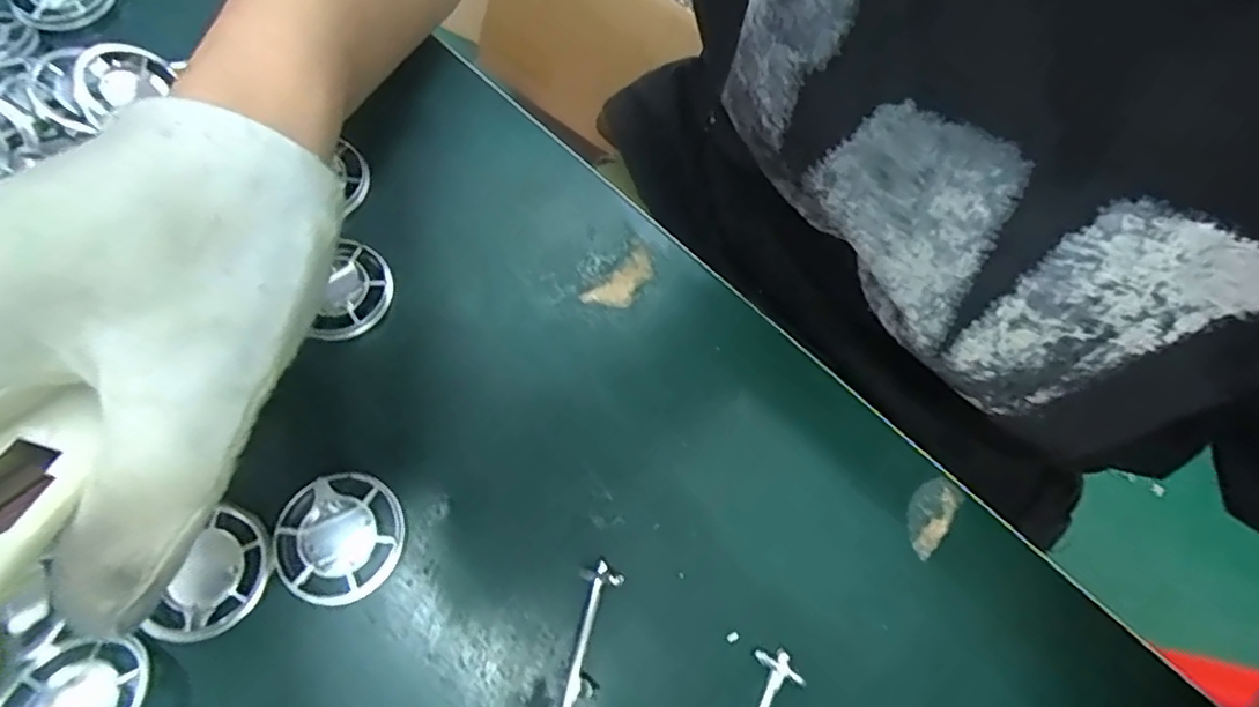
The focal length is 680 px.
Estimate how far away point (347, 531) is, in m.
0.215
